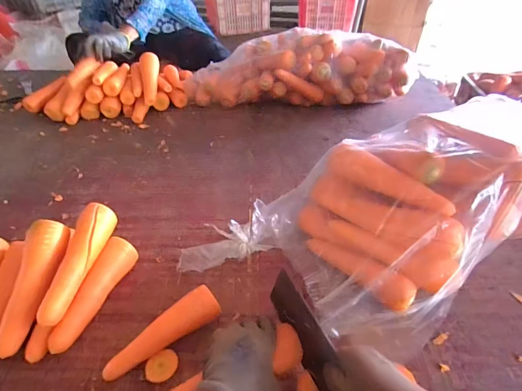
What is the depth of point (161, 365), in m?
0.45
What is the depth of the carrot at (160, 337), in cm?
47.1
